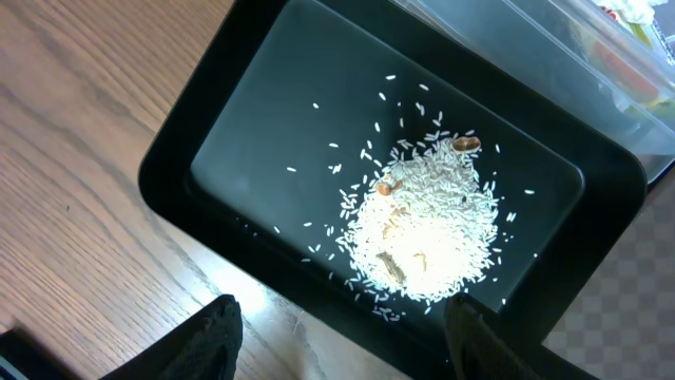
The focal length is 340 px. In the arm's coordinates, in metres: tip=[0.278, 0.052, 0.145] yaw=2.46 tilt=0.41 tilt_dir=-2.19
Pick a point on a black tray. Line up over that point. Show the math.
Black tray: pixel (253, 137)
Going straight down, the gripper lands at: (344, 227)
Error right in the image ≈ -0.067 m
Error up in the image ≈ 0.065 m
Image right, in the arm's axes = (cos(yaw), sin(yaw)) = (cos(2.46), sin(2.46)) = (-0.777, 0.630)
Image up, in the arm's axes = (-sin(yaw), cos(yaw)) = (-0.630, -0.777)
Move = error right × image right + error up × image up = -0.067 × (-0.777, 0.630) + 0.065 × (-0.630, -0.777) = (0.011, -0.093) m
Goal = tip + move = (0.278, 0.052) + (0.011, -0.093) = (0.289, -0.041) m
Length of the move = √(0.011² + (-0.093)²) = 0.094 m
Lined up before the move (within 0.02 m)? 0.094 ≥ 0.02, so no
